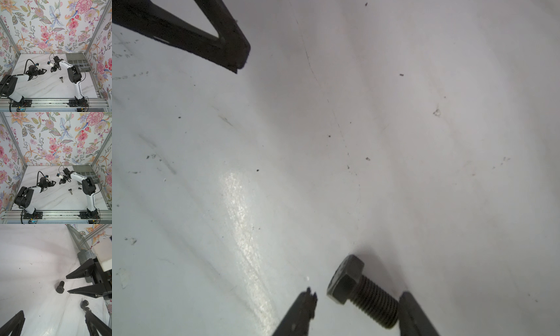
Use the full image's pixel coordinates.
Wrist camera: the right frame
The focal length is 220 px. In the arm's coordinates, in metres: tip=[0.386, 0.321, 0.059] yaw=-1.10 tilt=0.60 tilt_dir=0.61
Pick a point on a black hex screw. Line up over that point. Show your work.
Black hex screw: pixel (361, 295)
Where the gripper would land: (354, 287)
Error right in the picture ≈ 0.004 m
Error up in the picture ≈ -0.005 m
Picture right, in the arm's axes = (cos(yaw), sin(yaw)) = (cos(-1.10), sin(-1.10)) = (0.454, -0.891)
Picture up, in the arm's axes = (-sin(yaw), cos(yaw)) = (0.891, 0.454)
Move = error right × picture right + error up × picture up = 0.004 × (0.454, -0.891) + (-0.005) × (0.891, 0.454) = (-0.003, -0.006) m
New position = tip + move = (0.386, 0.321) + (-0.003, -0.006) = (0.383, 0.315) m
Distance to move = √((-0.003)² + (-0.006)²) = 0.007 m
Lined up before moving (within 0.02 m)? 0.007 < 0.02, so yes
